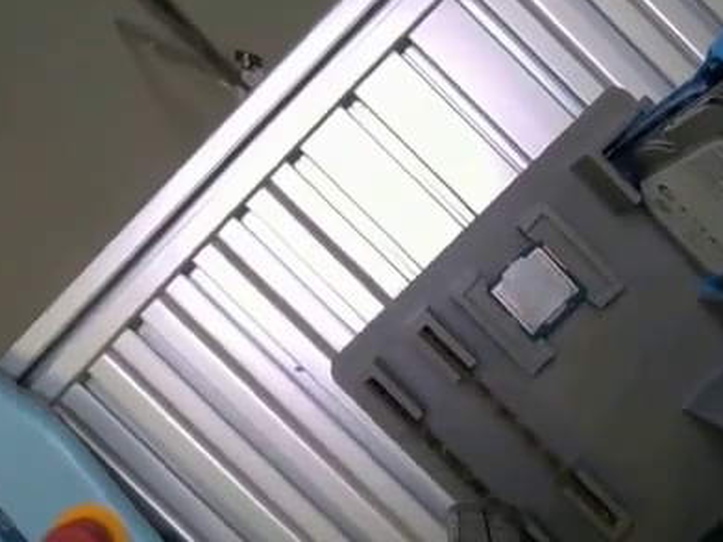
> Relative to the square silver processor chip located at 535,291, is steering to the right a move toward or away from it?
toward
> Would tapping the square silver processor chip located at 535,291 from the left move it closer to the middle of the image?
no
